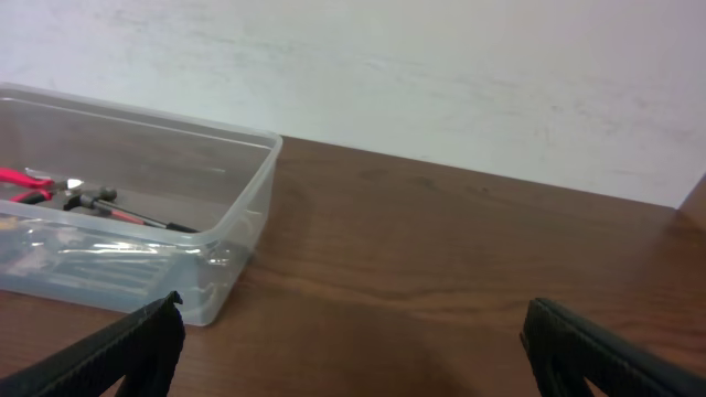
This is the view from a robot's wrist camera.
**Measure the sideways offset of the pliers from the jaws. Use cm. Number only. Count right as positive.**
-30.6

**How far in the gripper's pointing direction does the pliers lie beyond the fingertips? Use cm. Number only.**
25.3

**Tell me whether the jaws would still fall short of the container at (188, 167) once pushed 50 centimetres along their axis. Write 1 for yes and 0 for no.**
0

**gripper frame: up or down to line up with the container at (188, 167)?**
down

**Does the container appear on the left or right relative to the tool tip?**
left

